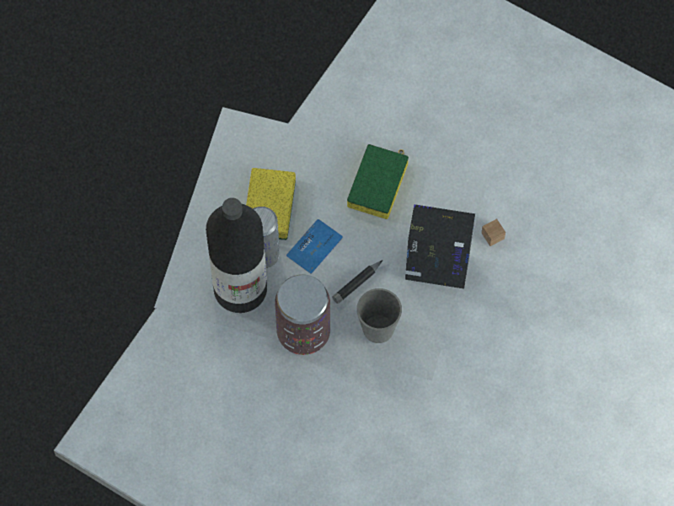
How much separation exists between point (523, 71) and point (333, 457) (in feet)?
2.524

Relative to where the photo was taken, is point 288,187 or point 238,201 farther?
point 288,187

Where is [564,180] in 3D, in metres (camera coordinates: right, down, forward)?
(0.381, -0.122, 3.600)

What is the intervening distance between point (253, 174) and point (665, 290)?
27.83 inches

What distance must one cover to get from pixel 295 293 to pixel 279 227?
201 mm

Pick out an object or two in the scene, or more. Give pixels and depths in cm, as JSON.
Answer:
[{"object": "card", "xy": [314, 246], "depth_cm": 354.9}, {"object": "bottle", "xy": [237, 256], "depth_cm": 329.7}]

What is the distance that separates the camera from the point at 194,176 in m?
4.323

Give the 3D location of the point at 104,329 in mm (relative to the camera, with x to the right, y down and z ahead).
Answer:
(-454, 149, 4187)

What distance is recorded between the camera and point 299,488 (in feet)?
11.083

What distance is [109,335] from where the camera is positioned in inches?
164.64

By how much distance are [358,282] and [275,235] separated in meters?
0.166

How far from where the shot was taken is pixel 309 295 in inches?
132.31

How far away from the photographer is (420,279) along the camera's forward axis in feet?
11.525

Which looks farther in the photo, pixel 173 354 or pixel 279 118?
pixel 279 118

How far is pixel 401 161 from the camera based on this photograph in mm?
3582

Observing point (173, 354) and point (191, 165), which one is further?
point (191, 165)

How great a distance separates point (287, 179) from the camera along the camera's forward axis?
3568mm

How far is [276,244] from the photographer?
3.476m
